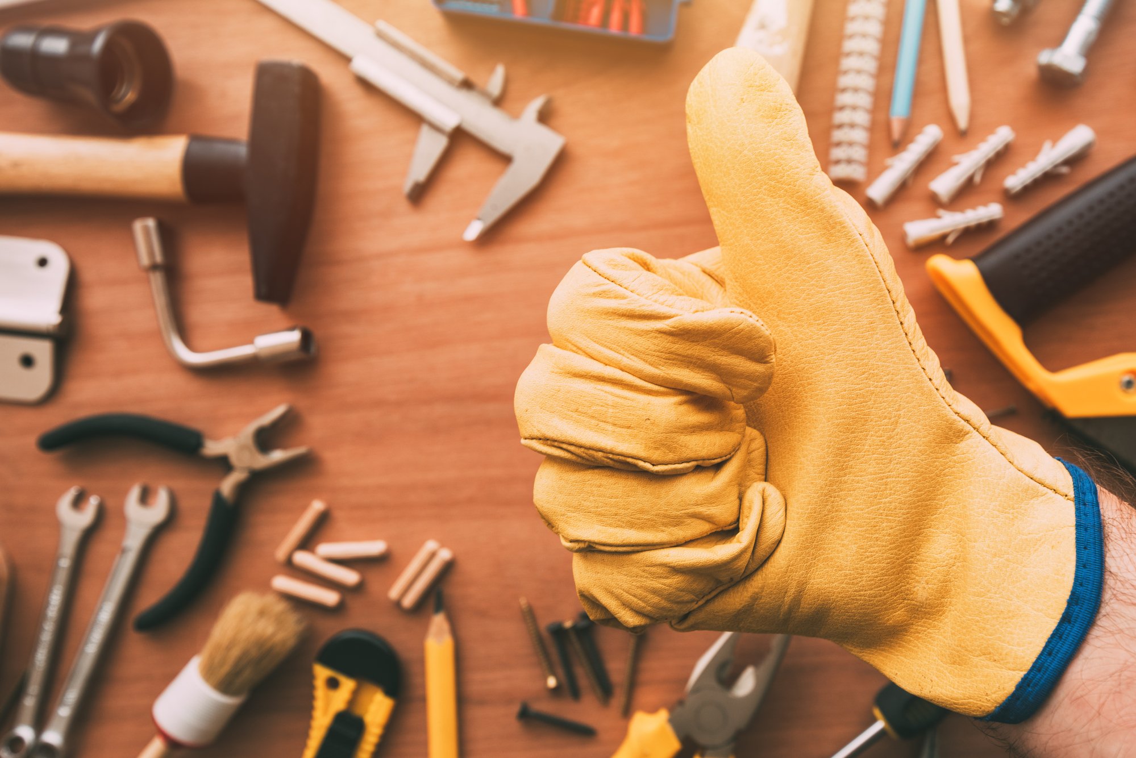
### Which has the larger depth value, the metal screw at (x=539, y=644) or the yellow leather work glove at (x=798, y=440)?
metal screw

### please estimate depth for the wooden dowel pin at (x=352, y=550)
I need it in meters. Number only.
0.354

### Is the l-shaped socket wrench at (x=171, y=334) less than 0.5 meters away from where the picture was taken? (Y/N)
Y.

